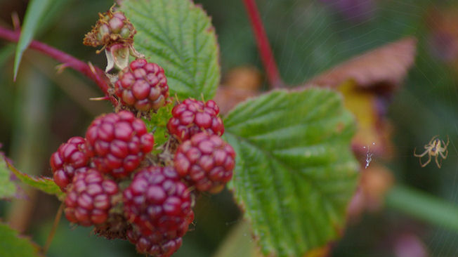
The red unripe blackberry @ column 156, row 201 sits 0.130m from the camera.
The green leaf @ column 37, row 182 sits 0.155m from the camera.
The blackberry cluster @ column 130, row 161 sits 0.134m from the camera.
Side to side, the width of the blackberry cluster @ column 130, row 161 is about 0.037m.
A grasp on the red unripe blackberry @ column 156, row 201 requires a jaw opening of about 0.013m.
